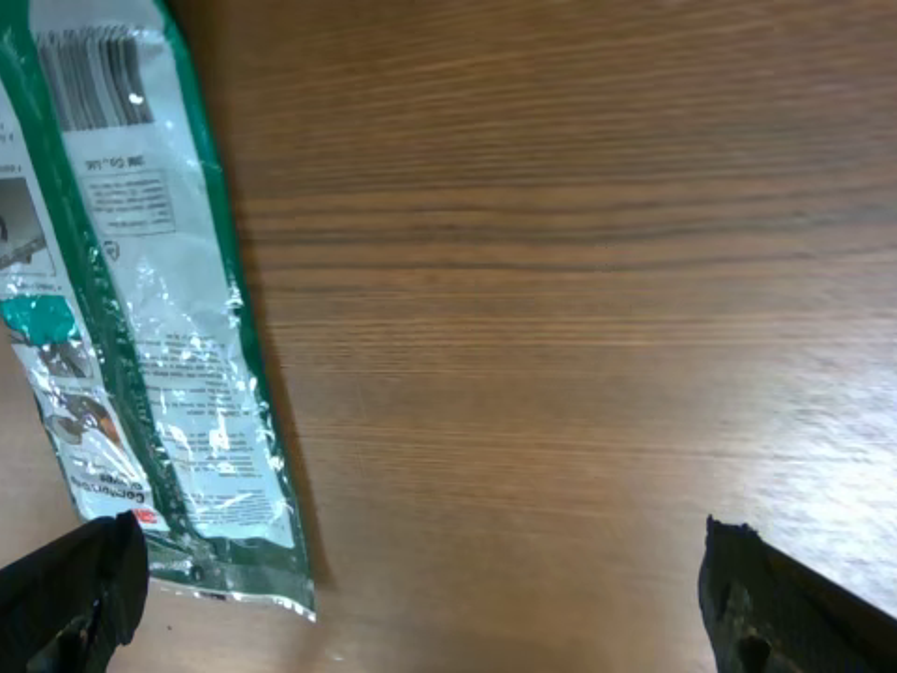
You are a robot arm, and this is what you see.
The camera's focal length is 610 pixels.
Would cropping away the right half of the photo leave the barcode in it?
Answer: yes
If something struck the barcode on its right as seen in the photo, would the barcode move toward the middle or the edge of the frame?
Answer: the edge
